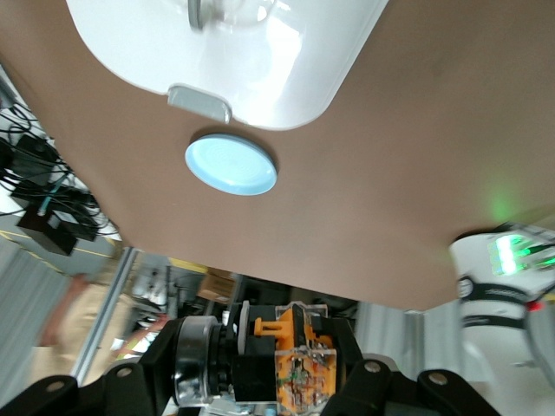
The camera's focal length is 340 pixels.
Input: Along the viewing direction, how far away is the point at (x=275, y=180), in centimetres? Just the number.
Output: 68.5
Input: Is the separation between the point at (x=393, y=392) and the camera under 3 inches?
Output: No.
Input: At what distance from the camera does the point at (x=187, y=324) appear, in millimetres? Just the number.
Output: 139
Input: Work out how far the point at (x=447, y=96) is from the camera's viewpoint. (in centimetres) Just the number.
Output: 45.3
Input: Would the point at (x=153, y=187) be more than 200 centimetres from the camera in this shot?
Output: No.
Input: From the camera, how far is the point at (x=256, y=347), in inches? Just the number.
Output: 4.9
